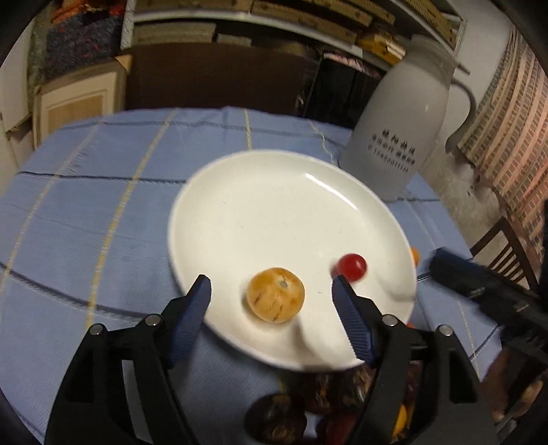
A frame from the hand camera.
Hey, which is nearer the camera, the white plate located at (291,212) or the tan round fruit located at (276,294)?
the tan round fruit

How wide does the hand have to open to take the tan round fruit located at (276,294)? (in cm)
roughly 4.1 centimetres

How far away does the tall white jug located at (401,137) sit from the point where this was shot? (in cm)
roughly 25.1 centimetres

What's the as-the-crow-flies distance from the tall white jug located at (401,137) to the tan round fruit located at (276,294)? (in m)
roughly 0.286 metres

